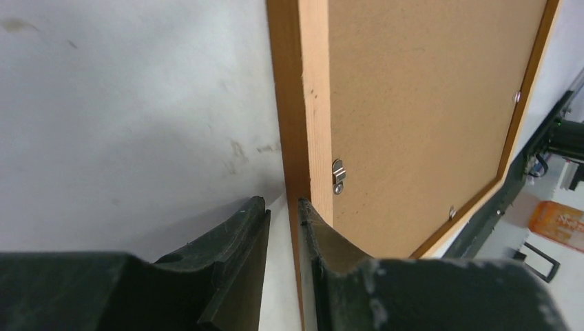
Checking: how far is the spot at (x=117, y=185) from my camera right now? 10.6 cm
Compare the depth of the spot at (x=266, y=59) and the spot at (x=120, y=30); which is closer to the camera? the spot at (x=120, y=30)
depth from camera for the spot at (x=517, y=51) 31.2 cm
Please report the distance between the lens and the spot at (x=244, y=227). 10.0 cm
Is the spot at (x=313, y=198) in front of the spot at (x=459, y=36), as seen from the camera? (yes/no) yes
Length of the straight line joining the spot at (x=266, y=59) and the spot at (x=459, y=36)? 17.3 cm
